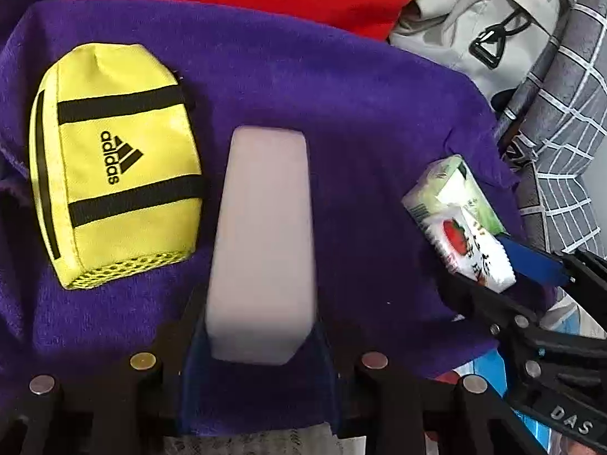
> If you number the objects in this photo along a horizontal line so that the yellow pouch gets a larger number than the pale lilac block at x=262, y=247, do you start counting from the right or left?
right
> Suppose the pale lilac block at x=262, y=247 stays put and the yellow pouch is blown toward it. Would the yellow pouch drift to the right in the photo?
yes
